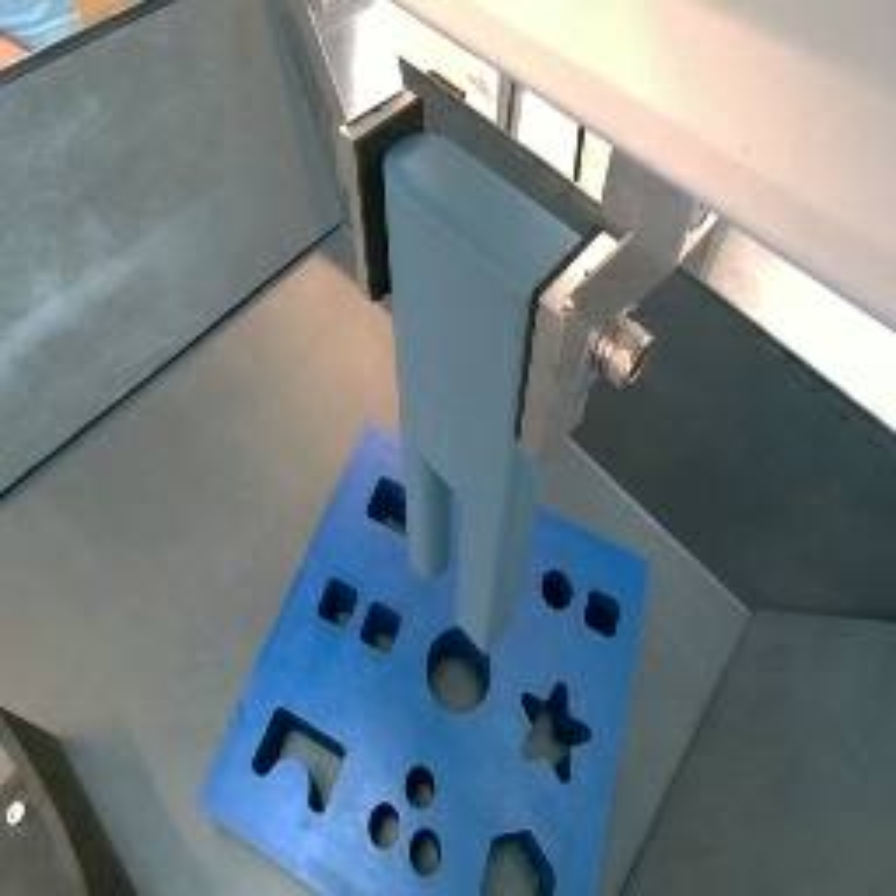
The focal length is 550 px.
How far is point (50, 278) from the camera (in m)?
0.461
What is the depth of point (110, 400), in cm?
48.7
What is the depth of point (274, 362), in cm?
52.2
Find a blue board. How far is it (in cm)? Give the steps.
Position in the image: (365, 677)
Endpoints: (277, 627), (611, 780)
Span in the image = √((611 − 277)² + (780 − 627)²) = 367 px
Real span ≈ 22.6 cm
Distance = focal length × real span ÷ span in the image = 550 × 22.6 ÷ 367 = 33.9 cm
